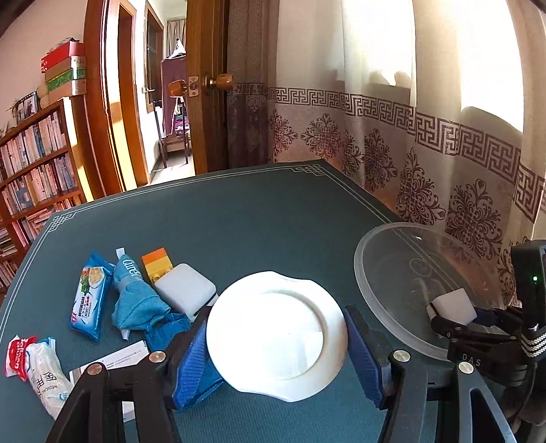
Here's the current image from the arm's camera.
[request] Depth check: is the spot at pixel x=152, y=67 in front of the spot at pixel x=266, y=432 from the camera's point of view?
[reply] no
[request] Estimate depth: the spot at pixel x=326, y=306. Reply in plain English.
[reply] About 10.3 centimetres from the camera.
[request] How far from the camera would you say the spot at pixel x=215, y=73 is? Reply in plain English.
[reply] Its depth is about 63.3 centimetres.
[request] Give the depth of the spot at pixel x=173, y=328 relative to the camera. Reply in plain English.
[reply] It's about 18.9 centimetres away.
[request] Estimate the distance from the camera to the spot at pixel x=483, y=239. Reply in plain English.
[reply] Depth: 24.4 centimetres.
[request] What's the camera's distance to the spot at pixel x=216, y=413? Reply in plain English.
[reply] Approximately 14.4 centimetres.
